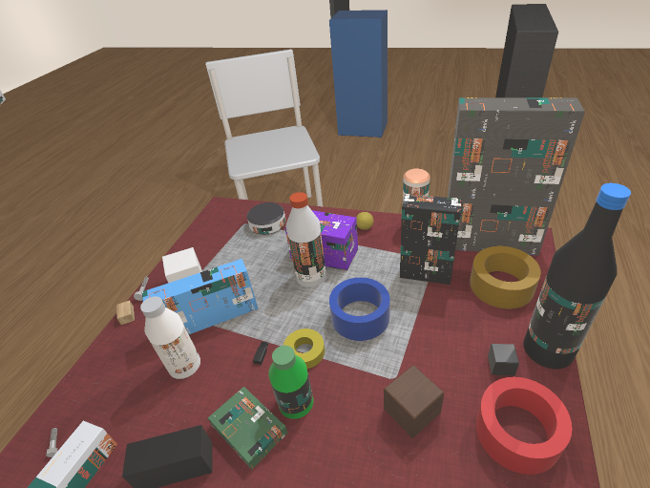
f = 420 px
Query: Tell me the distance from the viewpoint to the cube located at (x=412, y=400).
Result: The photo places the cube located at (x=412, y=400) at a depth of 555mm.
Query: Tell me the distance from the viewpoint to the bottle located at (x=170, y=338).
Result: The photo places the bottle located at (x=170, y=338) at a depth of 627mm.
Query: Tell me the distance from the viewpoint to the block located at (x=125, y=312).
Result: The photo places the block located at (x=125, y=312) at a depth of 785mm.
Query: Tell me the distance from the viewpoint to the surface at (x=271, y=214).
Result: The photo places the surface at (x=271, y=214) at a depth of 952mm.
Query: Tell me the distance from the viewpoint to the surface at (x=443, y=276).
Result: The photo places the surface at (x=443, y=276) at a depth of 775mm.
